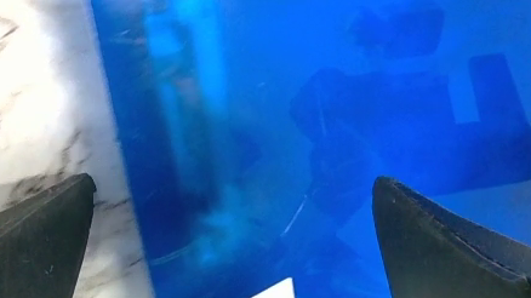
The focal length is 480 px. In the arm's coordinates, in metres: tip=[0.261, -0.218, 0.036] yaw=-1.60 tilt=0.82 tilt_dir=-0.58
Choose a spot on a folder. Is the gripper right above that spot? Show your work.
Folder: pixel (321, 49)
Spot straight below the gripper: (198, 166)
Offset right in the picture ~ 0.053 m
Offset up in the picture ~ 0.041 m
Picture right, in the arm's axes = (cos(yaw), sin(yaw)) = (cos(-1.60), sin(-1.60)) = (-0.029, -1.000)
Picture up, in the arm's axes = (-sin(yaw), cos(yaw)) = (1.000, -0.029)
Move = offset right * picture right + offset up * picture up = 0.053 * (-0.029, -1.000) + 0.041 * (1.000, -0.029) = (0.039, -0.054) m
Goal = tip + move = (0.261, -0.218) + (0.039, -0.054) = (0.300, -0.272) m
Distance to move = sqrt(0.039**2 + (-0.054)**2) = 0.067 m
Lined up (within 0.02 m)? 0.067 >= 0.02, so no
